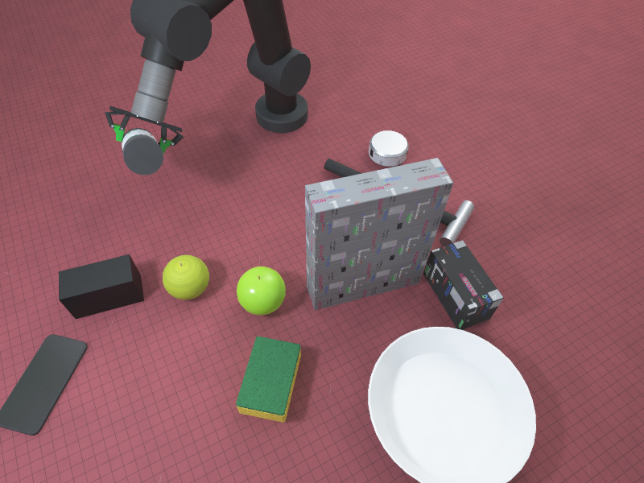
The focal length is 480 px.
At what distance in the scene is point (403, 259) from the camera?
2.542ft

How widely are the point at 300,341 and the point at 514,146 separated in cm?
67.3

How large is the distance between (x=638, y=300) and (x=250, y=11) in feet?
2.859

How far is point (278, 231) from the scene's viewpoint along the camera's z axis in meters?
0.926

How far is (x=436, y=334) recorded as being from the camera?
2.505 feet

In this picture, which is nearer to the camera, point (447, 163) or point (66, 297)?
point (66, 297)

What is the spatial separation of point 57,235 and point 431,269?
2.313 feet

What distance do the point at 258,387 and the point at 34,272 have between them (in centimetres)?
48.2

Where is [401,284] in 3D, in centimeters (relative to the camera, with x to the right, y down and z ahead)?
(14.0, 7.6, 84.2)

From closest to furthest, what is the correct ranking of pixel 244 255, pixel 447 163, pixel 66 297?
1. pixel 66 297
2. pixel 244 255
3. pixel 447 163

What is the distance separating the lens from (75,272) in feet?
2.570

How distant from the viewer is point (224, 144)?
1070 mm

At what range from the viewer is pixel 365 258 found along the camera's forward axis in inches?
29.06

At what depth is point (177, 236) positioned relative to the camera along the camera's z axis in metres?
0.915

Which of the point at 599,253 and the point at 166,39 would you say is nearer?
the point at 166,39

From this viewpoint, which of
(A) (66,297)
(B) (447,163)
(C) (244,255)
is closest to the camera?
(A) (66,297)

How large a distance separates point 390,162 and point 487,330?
407 mm

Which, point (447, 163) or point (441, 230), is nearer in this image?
point (441, 230)

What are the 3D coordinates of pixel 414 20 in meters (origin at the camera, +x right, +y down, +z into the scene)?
(0.273, -0.649, 1.398)

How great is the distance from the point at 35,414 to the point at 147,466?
0.630ft

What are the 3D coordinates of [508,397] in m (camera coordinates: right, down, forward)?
(0.284, 0.237, 0.725)

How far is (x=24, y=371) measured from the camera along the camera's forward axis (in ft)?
2.444

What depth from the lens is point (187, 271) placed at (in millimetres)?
786
